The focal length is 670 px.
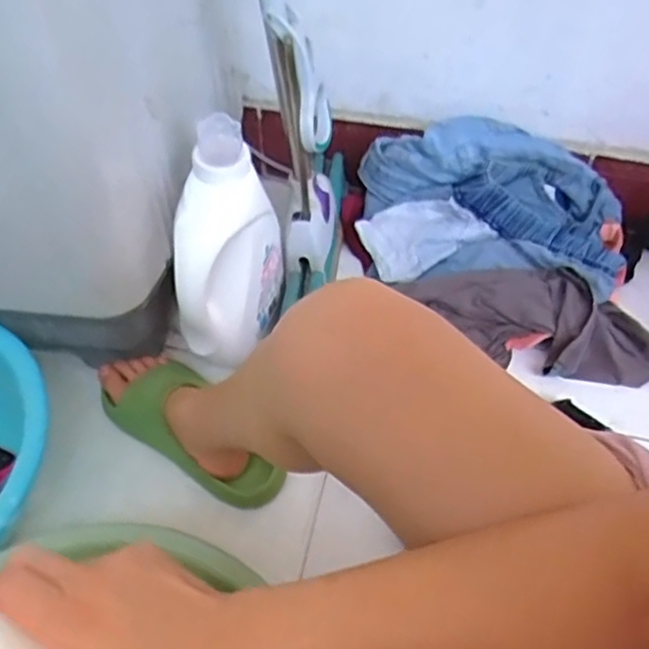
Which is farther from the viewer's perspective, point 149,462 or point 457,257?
point 457,257

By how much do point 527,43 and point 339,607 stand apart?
0.82 m

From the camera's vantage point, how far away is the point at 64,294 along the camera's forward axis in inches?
28.83

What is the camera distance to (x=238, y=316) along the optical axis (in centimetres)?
79.3

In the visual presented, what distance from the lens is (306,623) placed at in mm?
340

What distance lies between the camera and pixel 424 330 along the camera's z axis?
0.43 meters

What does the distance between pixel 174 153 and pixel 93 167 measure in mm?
159

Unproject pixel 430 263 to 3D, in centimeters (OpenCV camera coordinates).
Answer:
(14.7, -8.4, 92.7)

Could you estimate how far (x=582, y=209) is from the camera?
35.78 inches

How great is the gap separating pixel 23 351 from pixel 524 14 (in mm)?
741

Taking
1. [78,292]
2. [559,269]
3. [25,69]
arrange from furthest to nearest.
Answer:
1. [559,269]
2. [78,292]
3. [25,69]

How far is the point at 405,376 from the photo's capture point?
0.41 meters

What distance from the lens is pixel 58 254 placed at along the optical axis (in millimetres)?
686

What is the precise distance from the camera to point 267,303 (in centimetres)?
84.1

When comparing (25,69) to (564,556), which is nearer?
(564,556)

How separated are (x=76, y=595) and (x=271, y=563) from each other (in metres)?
0.43

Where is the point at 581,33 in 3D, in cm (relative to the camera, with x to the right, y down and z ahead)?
(33.5, -38.0, 87.5)

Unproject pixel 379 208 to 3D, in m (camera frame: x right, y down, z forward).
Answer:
(0.084, -0.177, 1.022)

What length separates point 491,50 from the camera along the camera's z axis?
0.94 m

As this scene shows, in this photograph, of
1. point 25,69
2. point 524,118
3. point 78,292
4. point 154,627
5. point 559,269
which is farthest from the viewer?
point 524,118

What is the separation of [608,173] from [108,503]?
0.83 meters

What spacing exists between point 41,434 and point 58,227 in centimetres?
20.5

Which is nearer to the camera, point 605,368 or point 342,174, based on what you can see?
point 605,368
